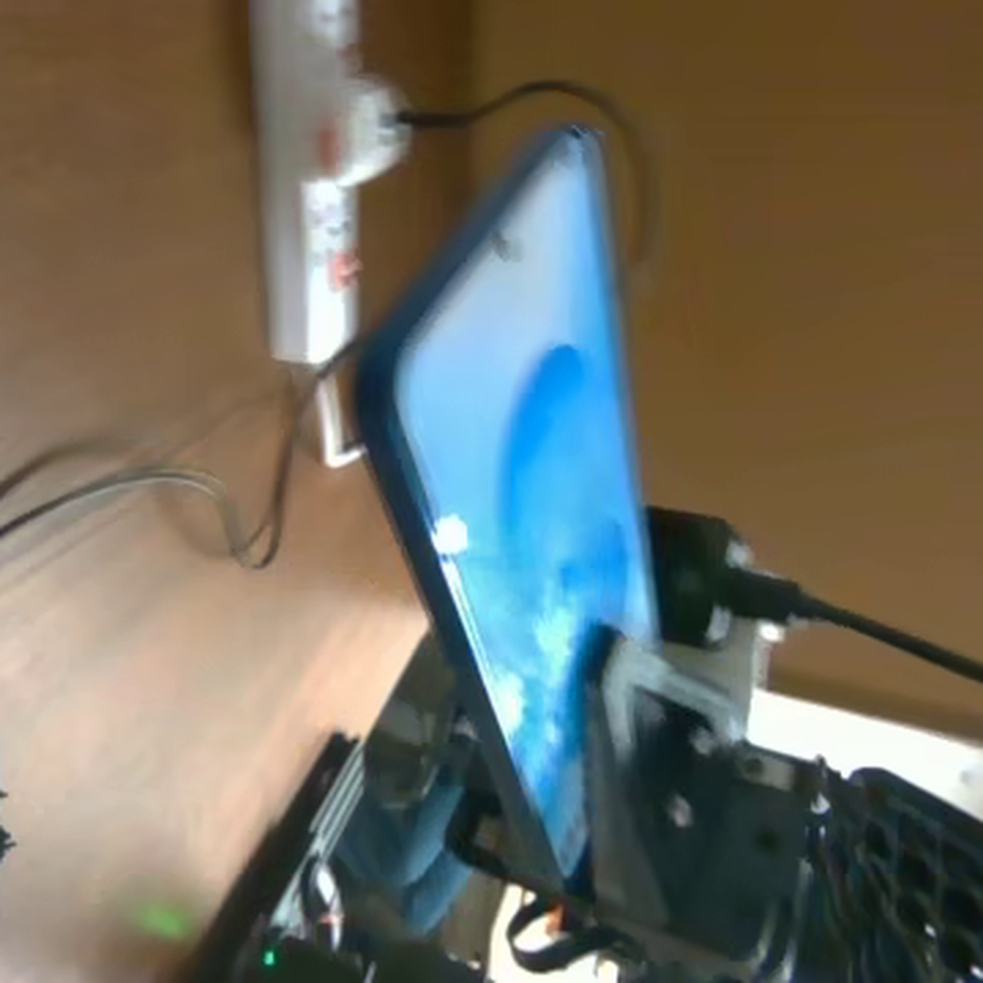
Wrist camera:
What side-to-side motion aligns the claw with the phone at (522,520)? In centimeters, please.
1.8 cm to the right.

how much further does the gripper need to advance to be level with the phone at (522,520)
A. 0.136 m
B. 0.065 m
B

